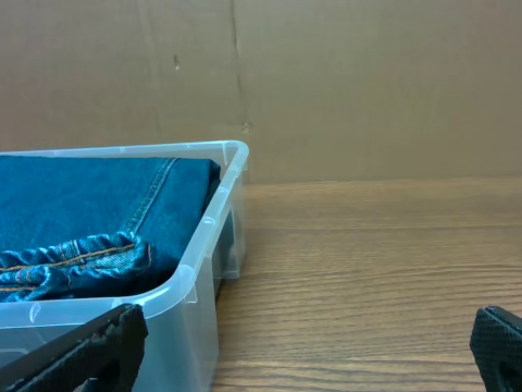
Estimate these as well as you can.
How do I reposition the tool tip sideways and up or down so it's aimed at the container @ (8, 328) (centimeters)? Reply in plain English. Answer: Centering the claw on the container means moving it 15.2 centimetres left and 6.4 centimetres down.
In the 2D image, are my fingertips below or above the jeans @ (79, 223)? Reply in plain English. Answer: In the 2D image, the fingertips are below the jeans @ (79, 223).
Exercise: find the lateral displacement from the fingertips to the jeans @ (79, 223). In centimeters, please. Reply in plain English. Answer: Lining my fingers up with the jeans takes a sideways move of 19.1 centimetres left.
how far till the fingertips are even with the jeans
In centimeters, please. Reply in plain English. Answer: The remaining forward travel before the fingers are even with the jeans is 18.2 centimetres.
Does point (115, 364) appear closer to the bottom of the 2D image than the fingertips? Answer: Yes.
